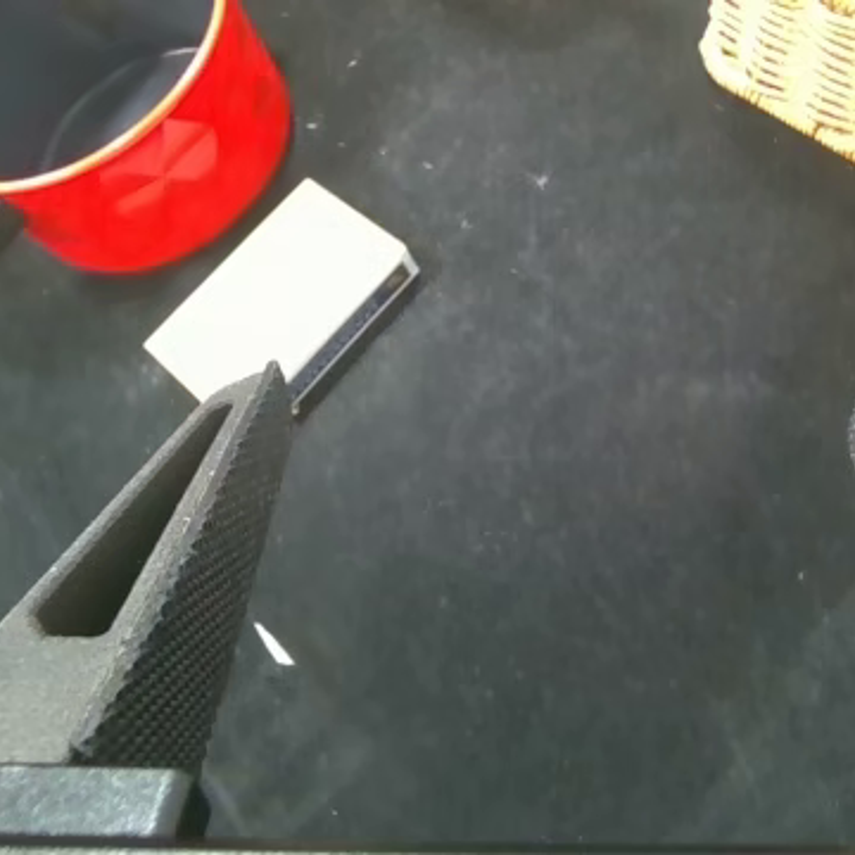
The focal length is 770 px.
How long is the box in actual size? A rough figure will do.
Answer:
Roughly 0.10 meters at its longest.
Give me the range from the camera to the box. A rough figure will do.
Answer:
The camera is 0.30 meters from the box.
